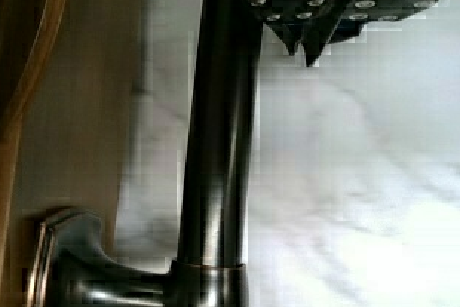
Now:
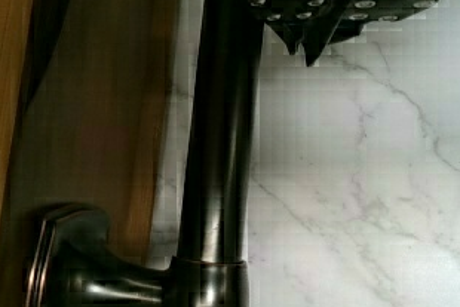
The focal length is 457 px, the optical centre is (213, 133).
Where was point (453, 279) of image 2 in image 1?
[402, 271]
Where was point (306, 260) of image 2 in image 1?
[262, 258]
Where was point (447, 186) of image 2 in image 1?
[395, 181]
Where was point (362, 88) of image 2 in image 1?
[314, 87]
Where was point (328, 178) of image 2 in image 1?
[282, 177]
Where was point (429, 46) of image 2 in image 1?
[376, 47]
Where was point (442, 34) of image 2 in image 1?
[389, 35]
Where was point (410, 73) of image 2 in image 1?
[358, 73]
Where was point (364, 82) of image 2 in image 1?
[315, 82]
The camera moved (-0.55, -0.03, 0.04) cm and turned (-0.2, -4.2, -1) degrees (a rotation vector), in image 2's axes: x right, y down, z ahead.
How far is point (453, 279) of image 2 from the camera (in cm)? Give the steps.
Same point in image 1: (402, 271)
Lens distortion: small
Without the rotation = (402, 271) rotated by (0.2, 4.2, 1) degrees = (440, 278)
Shift in x = 440 − 453 = -13 px
Pixels from centre = 440 − 213 = 227 px
Depth = (focal length × move right − pixels from centre × move ahead) / shift = (457 × (-0.55) − 227 × 0.04) / (-13) = (-251.35 − 9.08) / (-13) = -260.43 / (-13) = 20.0 cm
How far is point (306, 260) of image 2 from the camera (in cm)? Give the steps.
Same point in image 1: (262, 258)
Lens distortion: small
Without the rotation = (262, 258) rotated by (0.2, 4.2, 1) degrees = (294, 259)
Shift in x = 294 − 306 = -12 px
Pixels from centre = 294 − 213 = 81 px
Depth = (focal length × move right − pixels from centre × move ahead) / shift = (457 × (-0.55) − 81 × 0.04) / (-12) = (-251.35 − 3.24) / (-12) = -254.59 / (-12) = 21.2 cm
